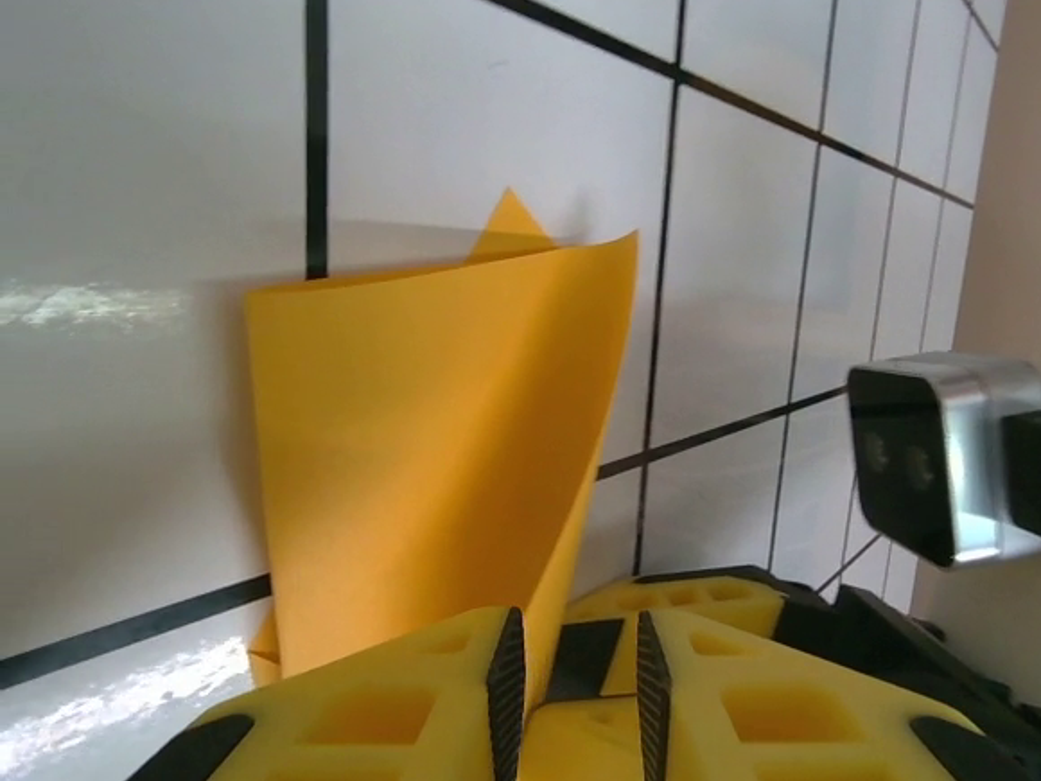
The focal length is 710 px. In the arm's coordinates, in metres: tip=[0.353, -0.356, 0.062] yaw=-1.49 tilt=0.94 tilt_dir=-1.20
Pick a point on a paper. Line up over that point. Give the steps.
Paper: at (433, 401)
Going straight down, the gripper lands at: (356, 543)
Offset right in the picture ≈ 0.017 m
Offset up in the picture ≈ 0.022 m
Picture right, in the arm's axes = (cos(yaw), sin(yaw)) = (cos(-1.49), sin(-1.49)) = (0.081, -0.997)
Picture up, in the arm's axes = (-sin(yaw), cos(yaw)) = (0.997, 0.081)
Move = offset right × picture right + offset up × picture up = 0.017 × (0.081, -0.997) + 0.022 × (0.997, 0.081) = (0.023, -0.015) m
Target = tip + move = (0.353, -0.356) + (0.023, -0.015) = (0.376, -0.371) m
Distance to move = √(0.023² + (-0.015)²) = 0.027 m
Already lined up (within 0.02 m)? 0.027 ≥ 0.02, so no
